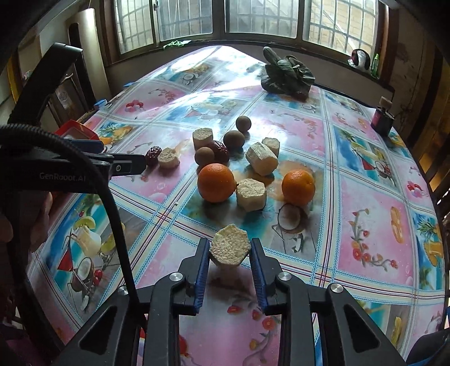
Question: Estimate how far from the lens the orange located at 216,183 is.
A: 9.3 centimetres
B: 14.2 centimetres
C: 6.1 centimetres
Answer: B: 14.2 centimetres

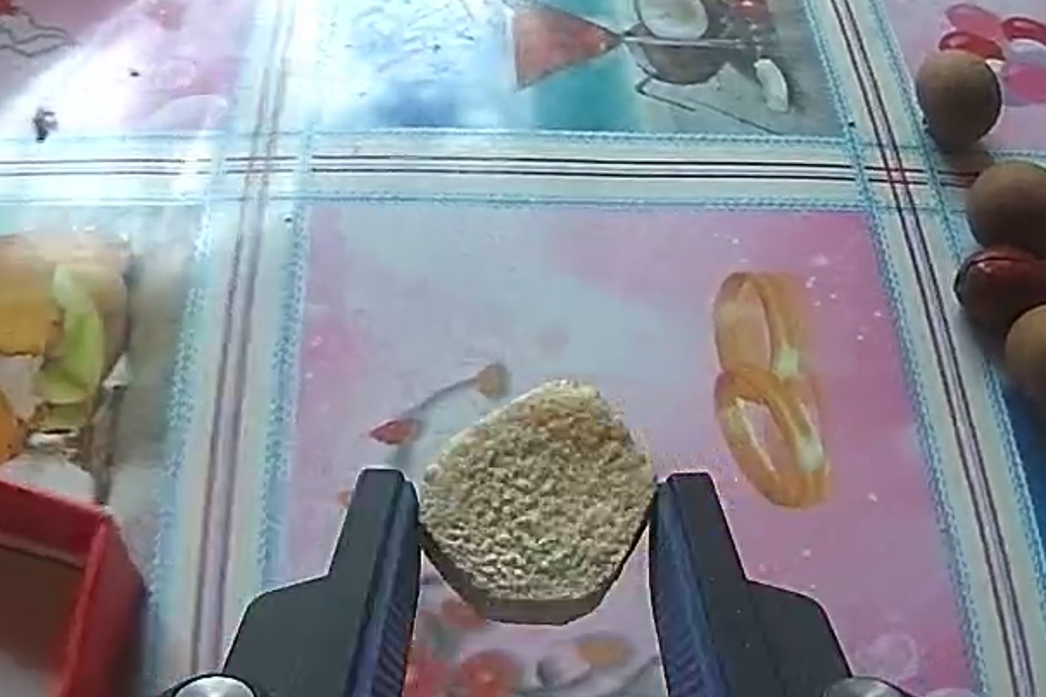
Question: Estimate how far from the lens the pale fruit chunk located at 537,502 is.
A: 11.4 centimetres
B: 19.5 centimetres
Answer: A: 11.4 centimetres

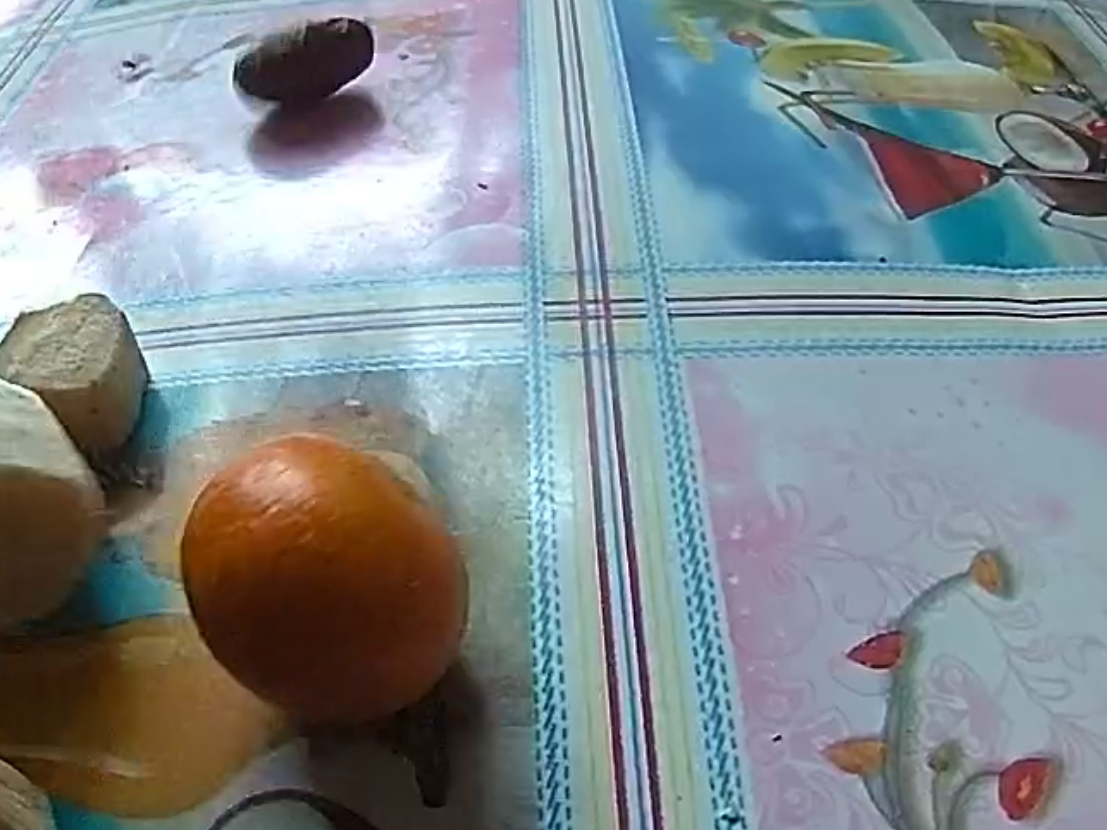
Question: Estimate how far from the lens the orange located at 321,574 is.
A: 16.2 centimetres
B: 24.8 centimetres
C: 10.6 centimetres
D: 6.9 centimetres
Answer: C: 10.6 centimetres

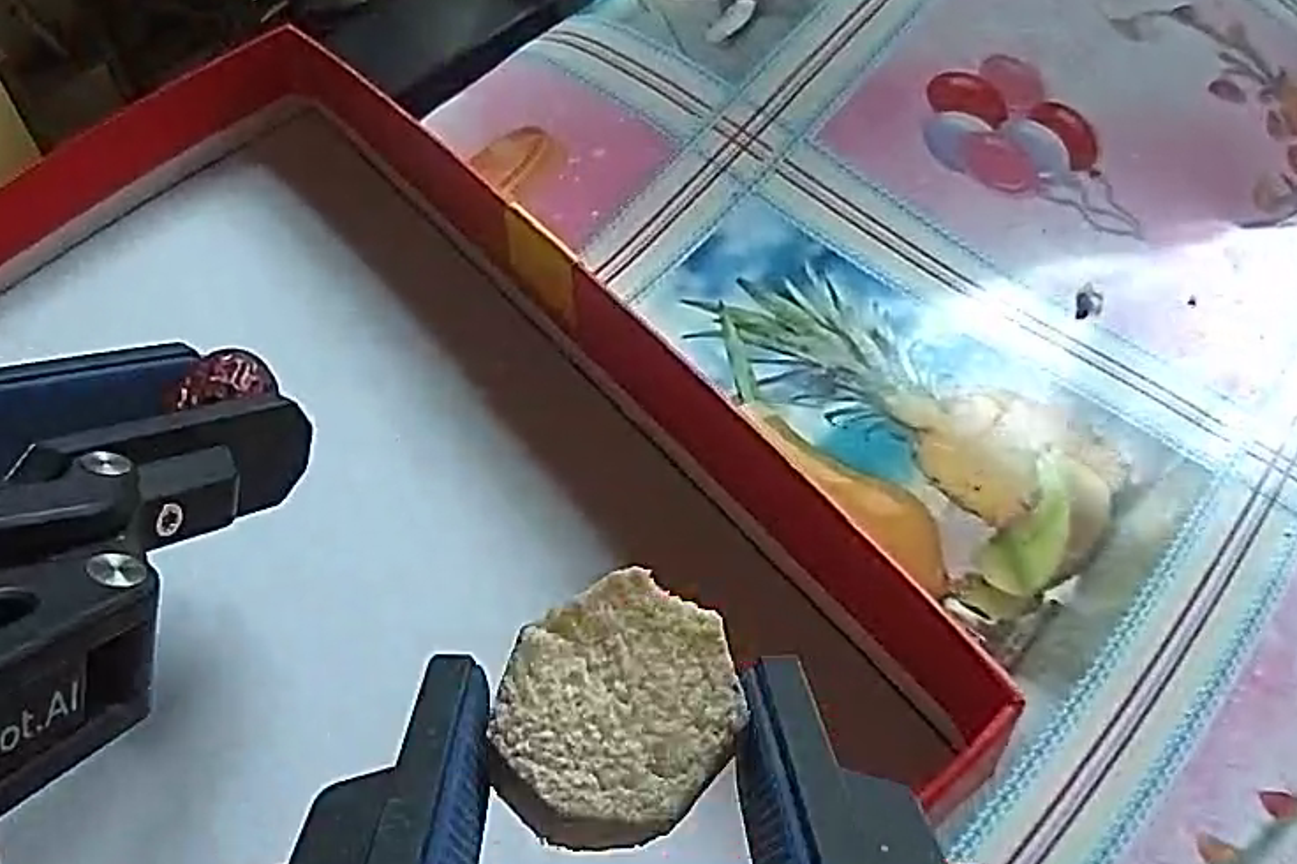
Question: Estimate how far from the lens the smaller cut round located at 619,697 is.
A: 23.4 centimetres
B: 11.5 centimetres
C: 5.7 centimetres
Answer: B: 11.5 centimetres

